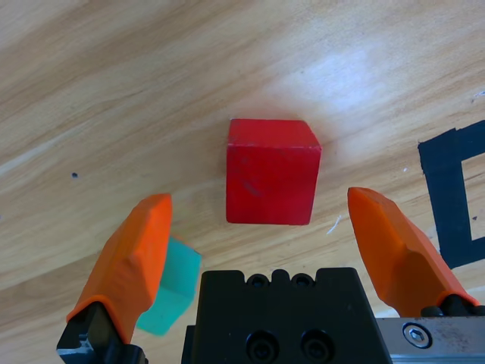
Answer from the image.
gripper aperture needed for the red cube, in centimetres?
=> Maybe 4.0cm.
Can you tell how far the red cube is from the camera, in centimetres?
=> Somewhere near 12.6cm.
